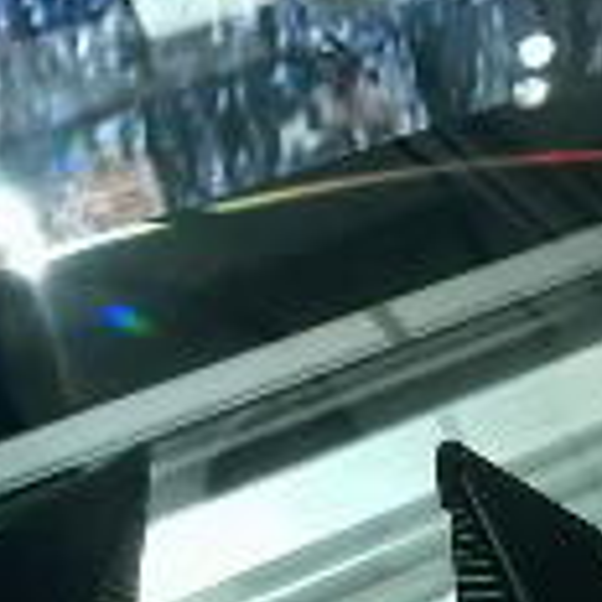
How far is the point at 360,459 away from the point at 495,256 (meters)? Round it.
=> I'd say 0.06m.
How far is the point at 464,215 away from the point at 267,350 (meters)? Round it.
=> I'd say 0.05m.
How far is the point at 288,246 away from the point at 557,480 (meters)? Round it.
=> I'd say 0.11m.
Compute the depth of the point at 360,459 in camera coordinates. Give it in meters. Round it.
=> The camera is 0.28m from the point at 360,459.
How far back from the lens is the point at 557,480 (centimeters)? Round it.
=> Looks like 31cm.
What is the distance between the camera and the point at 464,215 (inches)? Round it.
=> Depth: 10in.
